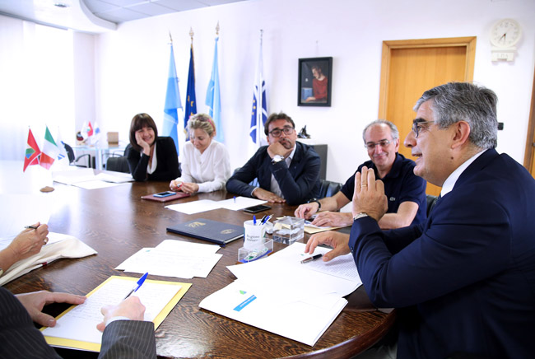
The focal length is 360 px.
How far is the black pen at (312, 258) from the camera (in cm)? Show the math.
Edges: (300, 262), (322, 255)
True size across the view ≈ 8.2 cm
Size in pixels = √((322 - 300)² + (262 - 255)²) = 23 px
Depth = focal length · true size / size in pixels = 360 · 8.2 / 23 = 128.3 cm
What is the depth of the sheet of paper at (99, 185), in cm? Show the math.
Edges: (77, 187), (117, 183)
True size across the view ≈ 31.3 cm
Size in pixels = √((117 - 77)² + (187 - 183)²) = 40 px
Depth = focal length · true size / size in pixels = 360 · 31.3 / 40 = 281.7 cm
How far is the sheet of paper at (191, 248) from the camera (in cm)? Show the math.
Edges: (158, 244), (218, 250)
True size across the view ≈ 23.5 cm
Size in pixels = √((218 - 158)² + (250 - 244)²) = 60 px
Depth = focal length · true size / size in pixels = 360 · 23.5 / 60 = 141.0 cm
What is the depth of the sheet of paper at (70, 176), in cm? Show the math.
Edges: (52, 179), (93, 171)
True size across the view ≈ 35.6 cm
Size in pixels = √((93 - 52)² + (179 - 171)²) = 42 px
Depth = focal length · true size / size in pixels = 360 · 35.6 / 42 = 305.1 cm
